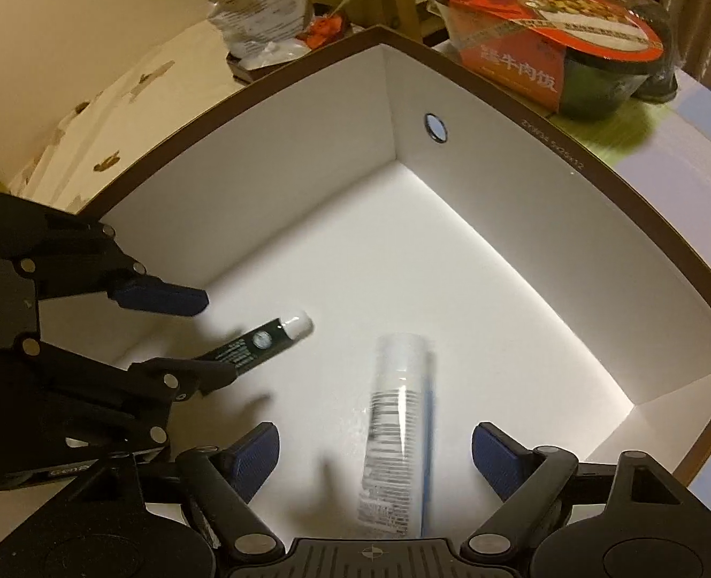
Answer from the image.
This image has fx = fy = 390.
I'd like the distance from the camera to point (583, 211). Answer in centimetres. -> It's 14.4 cm away.
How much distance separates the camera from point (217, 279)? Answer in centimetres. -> About 25.2 cm from the camera.
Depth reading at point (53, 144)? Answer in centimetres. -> Around 98.4 cm.
